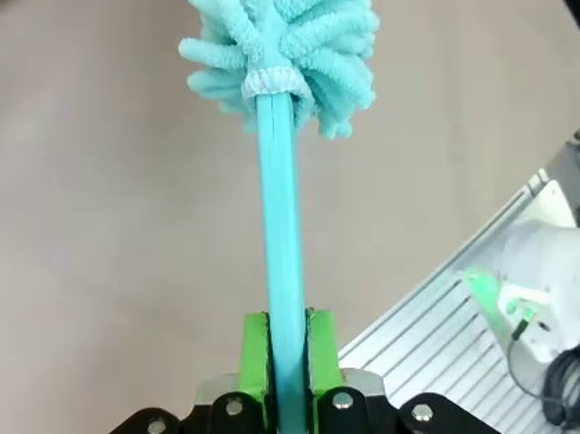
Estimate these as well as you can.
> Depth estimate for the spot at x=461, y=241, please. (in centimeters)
49.9 cm
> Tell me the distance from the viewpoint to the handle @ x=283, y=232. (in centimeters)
13.0 cm
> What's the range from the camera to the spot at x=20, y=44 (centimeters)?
36.3 cm
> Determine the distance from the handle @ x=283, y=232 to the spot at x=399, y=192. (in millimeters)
362 mm
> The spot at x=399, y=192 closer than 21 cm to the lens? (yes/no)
no
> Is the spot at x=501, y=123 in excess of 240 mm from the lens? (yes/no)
yes
